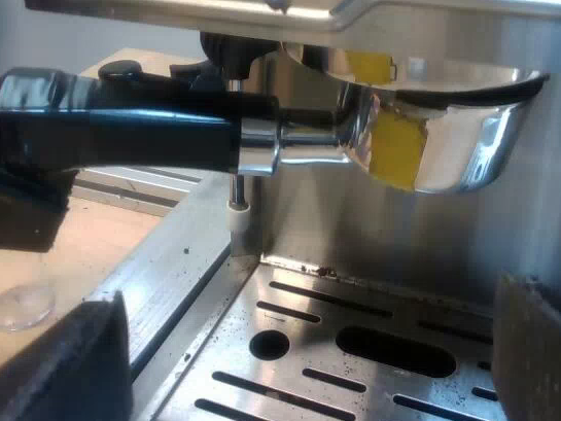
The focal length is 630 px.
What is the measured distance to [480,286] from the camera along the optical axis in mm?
312

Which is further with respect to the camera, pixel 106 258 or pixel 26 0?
pixel 106 258

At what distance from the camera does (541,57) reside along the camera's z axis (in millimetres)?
134

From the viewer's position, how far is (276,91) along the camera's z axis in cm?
29.5

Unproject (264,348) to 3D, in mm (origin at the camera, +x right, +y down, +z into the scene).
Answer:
(-8, 66, 300)

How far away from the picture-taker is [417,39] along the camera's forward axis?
5.61 inches

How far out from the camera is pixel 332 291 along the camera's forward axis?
1.085 ft

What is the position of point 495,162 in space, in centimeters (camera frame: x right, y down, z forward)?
(7.2, -1.6, 20.9)

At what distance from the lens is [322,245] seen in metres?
0.337

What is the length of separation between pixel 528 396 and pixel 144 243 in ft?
1.005

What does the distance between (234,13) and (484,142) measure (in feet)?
0.302

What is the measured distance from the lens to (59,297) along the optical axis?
42.3cm

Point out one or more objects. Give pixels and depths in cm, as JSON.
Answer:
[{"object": "shiny metal holder", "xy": [450, 145], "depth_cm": 20.0}]

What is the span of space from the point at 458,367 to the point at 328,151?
0.407 feet

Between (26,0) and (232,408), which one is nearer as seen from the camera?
(26,0)

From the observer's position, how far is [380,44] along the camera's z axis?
0.479ft

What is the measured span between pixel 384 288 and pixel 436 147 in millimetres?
144

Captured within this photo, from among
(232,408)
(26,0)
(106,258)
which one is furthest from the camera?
(106,258)
